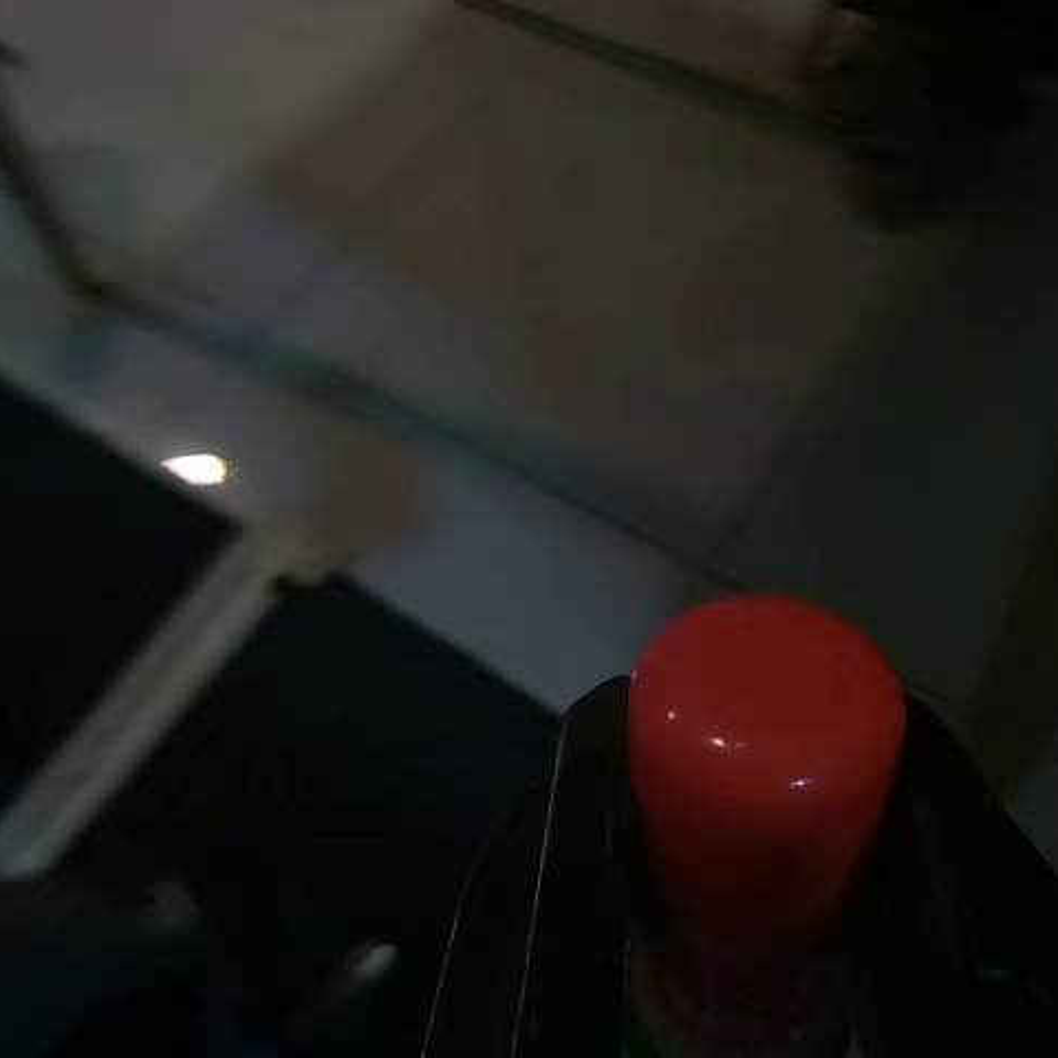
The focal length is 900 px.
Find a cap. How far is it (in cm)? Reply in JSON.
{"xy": [765, 728], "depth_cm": 6.9}
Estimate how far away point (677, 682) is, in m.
0.074
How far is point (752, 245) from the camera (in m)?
0.895
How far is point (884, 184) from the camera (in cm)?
90.0
